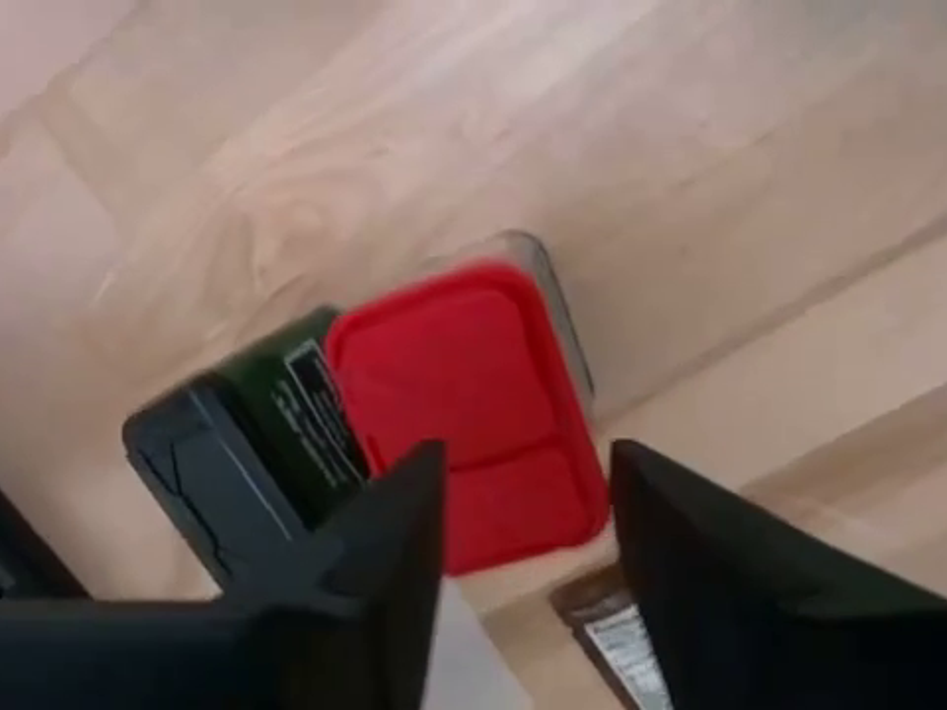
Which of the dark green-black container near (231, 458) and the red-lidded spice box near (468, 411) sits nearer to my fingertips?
The red-lidded spice box.
